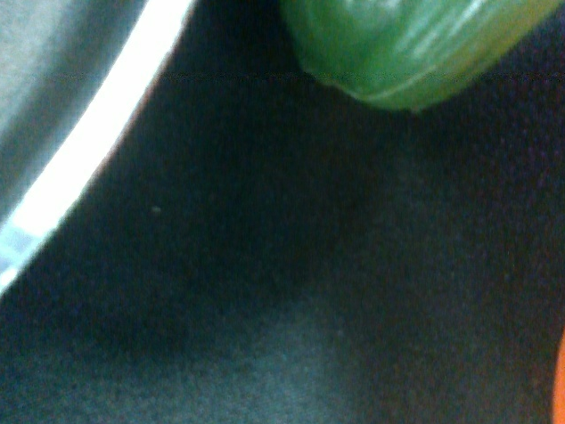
Query: In three-dimensional space, how far apart are pixel <441, 17> and pixel <104, 70>? (Unit: inches)
Result: About 1.6 inches
Query: Would you say pixel <140, 402> sits under 2 inches away from the camera? Answer yes or no.
Result: No
Query: distance camera pixel <409, 207>
(Unit: inches)
Result: About 3.8 inches
Query: closest to cam between pixel <85, 382> and pixel <441, 17>?
Result: Pixel <441, 17>
Query: depth from camera for pixel <530, 18>
(Unit: inches)
Result: About 2.6 inches
Query: Which sits closer to the camera, pixel <104, 70> or pixel <178, 383>, in this frame?
Result: Pixel <104, 70>
Query: What's the straight distance from pixel <140, 402> over to pixel <85, 382>? (Unit: inches)
Result: About 0.4 inches
